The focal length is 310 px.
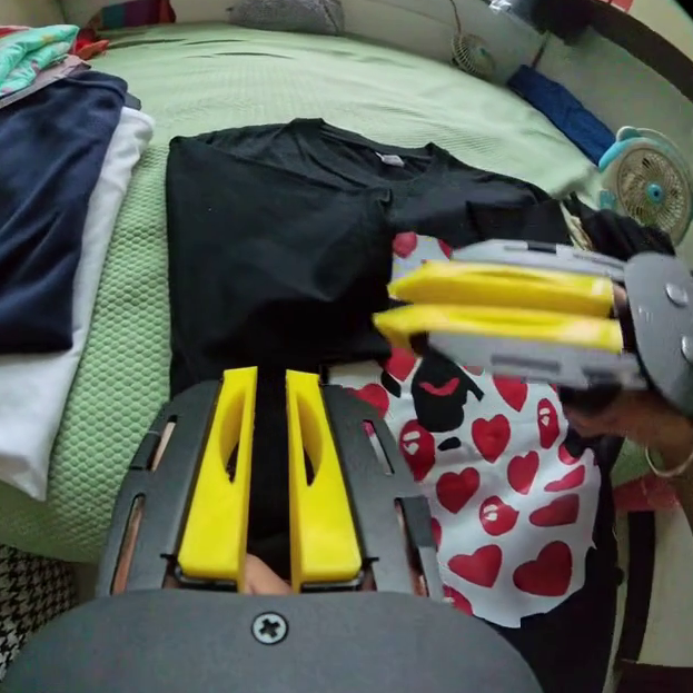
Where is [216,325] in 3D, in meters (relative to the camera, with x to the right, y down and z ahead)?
(-0.089, -0.016, 0.203)

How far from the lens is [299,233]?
10.12 inches

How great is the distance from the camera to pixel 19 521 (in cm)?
11.9

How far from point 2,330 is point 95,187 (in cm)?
13.9

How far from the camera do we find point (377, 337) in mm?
238

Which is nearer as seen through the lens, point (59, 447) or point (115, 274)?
point (59, 447)

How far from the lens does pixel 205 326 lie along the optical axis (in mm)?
201

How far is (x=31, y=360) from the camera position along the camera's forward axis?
141 mm

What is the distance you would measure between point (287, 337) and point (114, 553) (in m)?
0.18

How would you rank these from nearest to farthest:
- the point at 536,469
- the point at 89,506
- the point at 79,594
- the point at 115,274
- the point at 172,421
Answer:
the point at 172,421
the point at 89,506
the point at 115,274
the point at 536,469
the point at 79,594

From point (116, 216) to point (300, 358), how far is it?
20.3 cm

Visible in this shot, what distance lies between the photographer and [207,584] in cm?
4.9

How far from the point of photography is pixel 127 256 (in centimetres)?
21.1

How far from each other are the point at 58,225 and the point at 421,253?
310 mm

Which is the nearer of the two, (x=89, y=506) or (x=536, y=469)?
(x=89, y=506)

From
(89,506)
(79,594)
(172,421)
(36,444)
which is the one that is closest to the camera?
(172,421)

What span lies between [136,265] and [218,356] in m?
0.11

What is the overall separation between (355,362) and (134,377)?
0.16m

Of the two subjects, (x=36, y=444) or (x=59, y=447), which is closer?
(x=36, y=444)

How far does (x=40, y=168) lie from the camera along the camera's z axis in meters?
0.15

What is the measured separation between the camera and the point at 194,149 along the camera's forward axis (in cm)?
26.6

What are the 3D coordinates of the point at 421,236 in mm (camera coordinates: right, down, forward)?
(77, -109, 305)

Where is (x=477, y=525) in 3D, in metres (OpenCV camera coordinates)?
(0.108, 0.131, 0.207)
